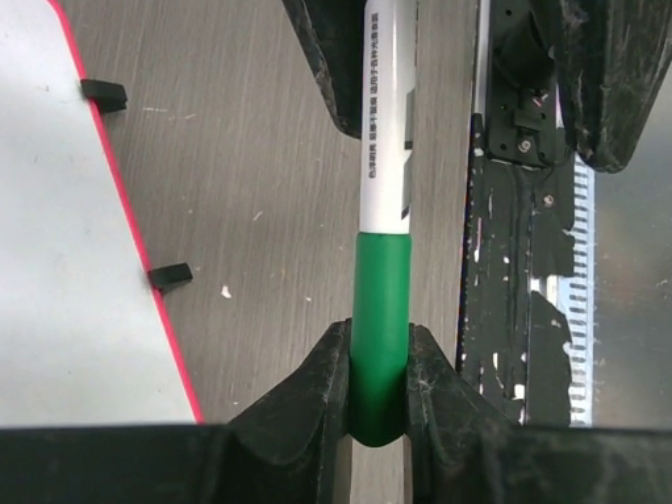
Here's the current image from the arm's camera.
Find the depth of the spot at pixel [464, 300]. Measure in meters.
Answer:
0.480
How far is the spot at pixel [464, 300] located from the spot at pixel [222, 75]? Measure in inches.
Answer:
10.8
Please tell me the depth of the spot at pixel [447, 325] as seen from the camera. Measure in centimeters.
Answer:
47.1
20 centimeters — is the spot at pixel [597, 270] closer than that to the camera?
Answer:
no
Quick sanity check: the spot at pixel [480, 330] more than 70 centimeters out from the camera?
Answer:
no
